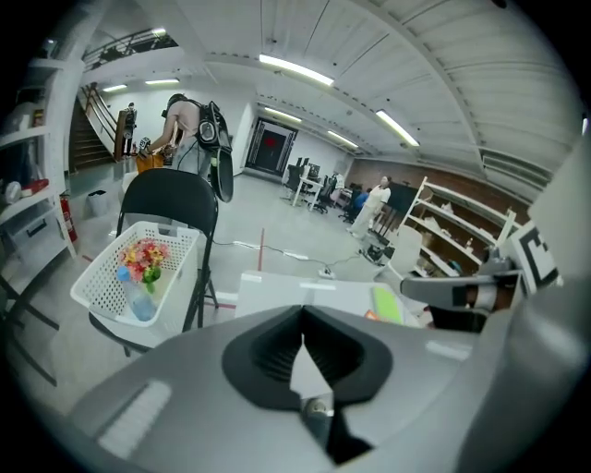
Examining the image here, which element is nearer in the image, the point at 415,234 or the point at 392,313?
the point at 392,313

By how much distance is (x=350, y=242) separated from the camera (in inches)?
106.06

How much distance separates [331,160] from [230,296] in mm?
5829

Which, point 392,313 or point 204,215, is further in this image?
point 392,313

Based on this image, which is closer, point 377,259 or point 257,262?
point 257,262

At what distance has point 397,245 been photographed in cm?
98.5

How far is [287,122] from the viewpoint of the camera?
436.8 cm

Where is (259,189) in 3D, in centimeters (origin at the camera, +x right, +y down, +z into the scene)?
(-117.6, -135.8, 383.6)

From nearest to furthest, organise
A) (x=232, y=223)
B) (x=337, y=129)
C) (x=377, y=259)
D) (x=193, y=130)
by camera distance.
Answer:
1. (x=193, y=130)
2. (x=232, y=223)
3. (x=377, y=259)
4. (x=337, y=129)

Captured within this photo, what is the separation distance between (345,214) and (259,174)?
3728 millimetres

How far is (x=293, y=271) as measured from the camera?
1.397m

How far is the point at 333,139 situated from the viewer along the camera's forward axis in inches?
184.25

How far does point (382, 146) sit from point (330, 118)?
2.072 metres

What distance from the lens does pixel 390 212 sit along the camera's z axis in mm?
3809

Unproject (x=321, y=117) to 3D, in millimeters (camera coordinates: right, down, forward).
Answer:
(742, -3979, 3790)

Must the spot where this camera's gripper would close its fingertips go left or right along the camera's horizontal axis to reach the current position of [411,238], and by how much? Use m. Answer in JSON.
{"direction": "right", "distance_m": 0.984}

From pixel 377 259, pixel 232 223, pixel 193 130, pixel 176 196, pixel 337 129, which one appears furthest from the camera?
pixel 337 129

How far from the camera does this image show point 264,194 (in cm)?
360.1

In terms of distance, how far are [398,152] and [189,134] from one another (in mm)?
5583

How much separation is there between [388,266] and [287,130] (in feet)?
19.037

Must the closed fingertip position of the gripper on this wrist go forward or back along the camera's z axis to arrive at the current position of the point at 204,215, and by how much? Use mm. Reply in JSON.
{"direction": "forward", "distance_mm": 330}

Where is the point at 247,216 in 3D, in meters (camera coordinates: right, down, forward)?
(-0.831, -0.316, 2.110)

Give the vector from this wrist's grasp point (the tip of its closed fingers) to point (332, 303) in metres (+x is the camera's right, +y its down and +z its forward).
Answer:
(0.149, 0.263, 0.501)

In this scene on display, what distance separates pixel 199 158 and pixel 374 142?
540.8 centimetres

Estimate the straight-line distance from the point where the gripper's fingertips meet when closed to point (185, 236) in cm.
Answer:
50.8

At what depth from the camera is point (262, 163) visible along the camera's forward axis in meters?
5.157

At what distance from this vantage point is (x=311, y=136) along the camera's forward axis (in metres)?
4.666
